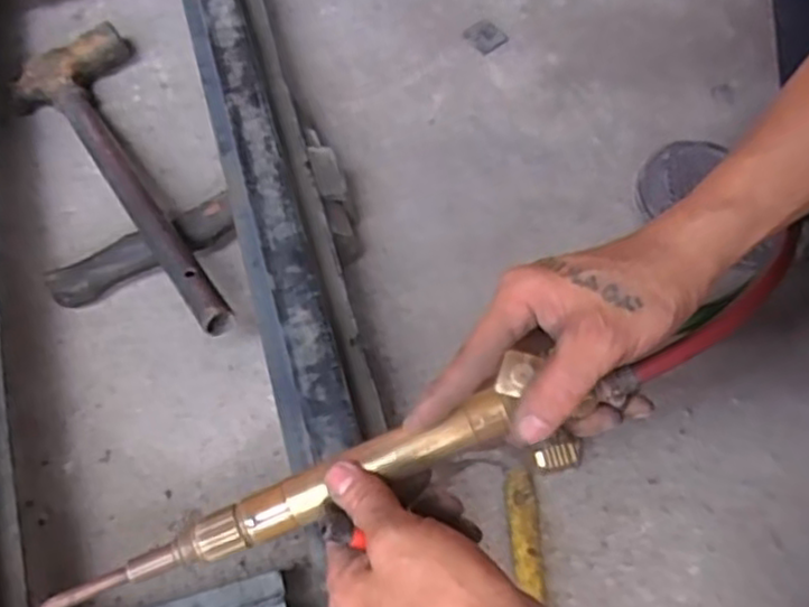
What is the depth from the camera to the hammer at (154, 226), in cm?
66.0
